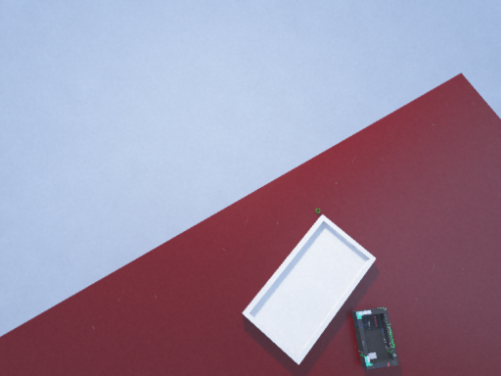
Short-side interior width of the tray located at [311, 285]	120 mm
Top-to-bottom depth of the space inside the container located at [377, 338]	19 mm
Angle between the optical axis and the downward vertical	17°
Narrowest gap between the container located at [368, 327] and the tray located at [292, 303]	27 mm
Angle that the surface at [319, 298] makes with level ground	0°
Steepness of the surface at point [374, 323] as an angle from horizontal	0°
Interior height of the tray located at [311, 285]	13 mm
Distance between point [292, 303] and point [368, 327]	156 mm
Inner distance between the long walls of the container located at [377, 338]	45 mm
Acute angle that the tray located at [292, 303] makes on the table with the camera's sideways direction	49°
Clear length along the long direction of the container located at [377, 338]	84 mm
